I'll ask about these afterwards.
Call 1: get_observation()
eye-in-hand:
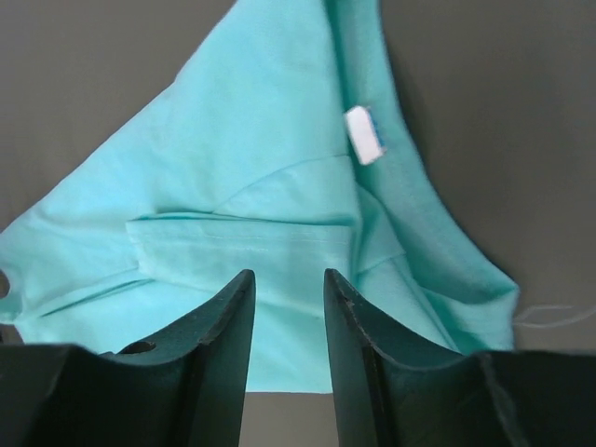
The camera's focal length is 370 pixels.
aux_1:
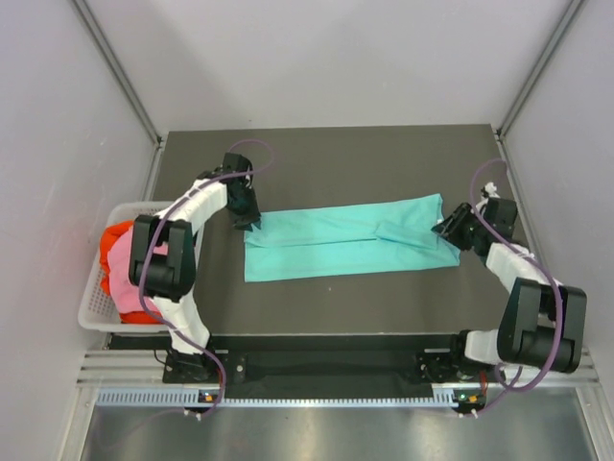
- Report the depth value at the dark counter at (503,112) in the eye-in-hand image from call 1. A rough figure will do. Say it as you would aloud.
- one hundred forty-eight millimetres
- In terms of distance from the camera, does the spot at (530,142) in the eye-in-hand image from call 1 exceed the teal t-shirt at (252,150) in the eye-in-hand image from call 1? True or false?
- false
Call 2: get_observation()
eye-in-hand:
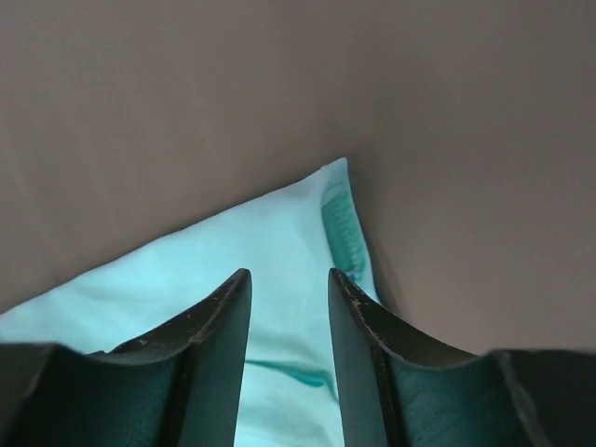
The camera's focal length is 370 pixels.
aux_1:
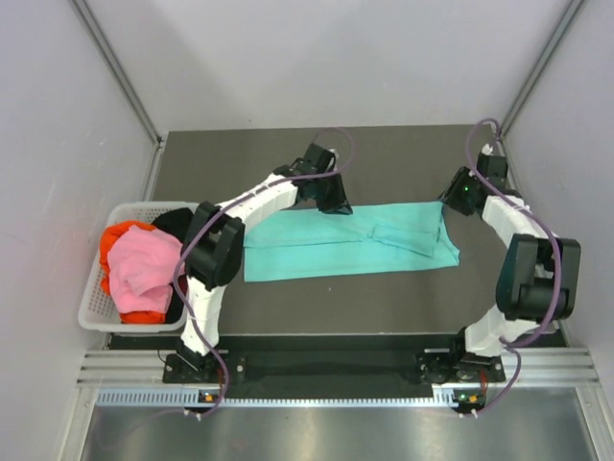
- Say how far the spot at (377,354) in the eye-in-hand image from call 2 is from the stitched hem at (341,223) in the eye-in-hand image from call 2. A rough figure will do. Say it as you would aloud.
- one hundred forty-two millimetres
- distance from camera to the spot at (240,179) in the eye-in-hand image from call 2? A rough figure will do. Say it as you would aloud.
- two hundred thirty-five millimetres
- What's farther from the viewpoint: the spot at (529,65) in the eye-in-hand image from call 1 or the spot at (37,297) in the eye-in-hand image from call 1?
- the spot at (37,297) in the eye-in-hand image from call 1
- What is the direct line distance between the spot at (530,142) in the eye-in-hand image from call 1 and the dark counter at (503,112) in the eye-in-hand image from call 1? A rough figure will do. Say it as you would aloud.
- sixteen millimetres
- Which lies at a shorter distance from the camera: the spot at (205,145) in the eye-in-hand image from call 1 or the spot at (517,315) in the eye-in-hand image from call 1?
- the spot at (517,315) in the eye-in-hand image from call 1
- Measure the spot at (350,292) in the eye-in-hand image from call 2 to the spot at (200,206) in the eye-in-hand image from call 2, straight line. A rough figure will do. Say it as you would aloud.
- one hundred sixty-four millimetres
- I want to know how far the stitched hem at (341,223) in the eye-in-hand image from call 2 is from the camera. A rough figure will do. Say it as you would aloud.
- two hundred nine millimetres
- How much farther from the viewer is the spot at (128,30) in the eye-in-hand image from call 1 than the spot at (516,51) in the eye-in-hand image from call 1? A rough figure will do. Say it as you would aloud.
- one hundred thirty-four millimetres
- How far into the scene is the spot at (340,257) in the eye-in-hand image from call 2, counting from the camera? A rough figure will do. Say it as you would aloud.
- two hundred ten millimetres
